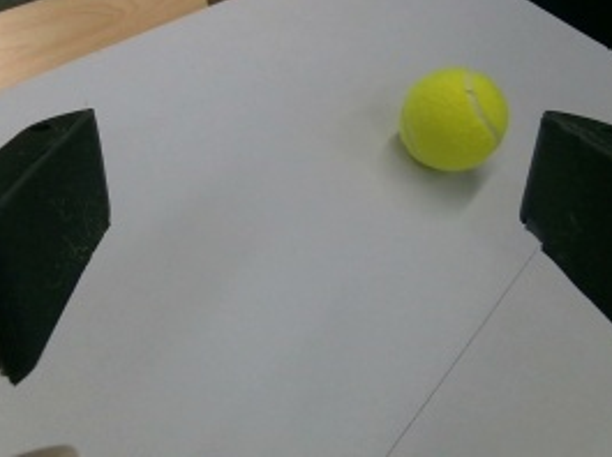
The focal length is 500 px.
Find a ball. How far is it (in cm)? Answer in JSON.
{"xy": [453, 118], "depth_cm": 29.6}
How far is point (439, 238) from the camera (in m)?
0.305
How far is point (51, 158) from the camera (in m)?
0.080
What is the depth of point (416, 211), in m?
0.314
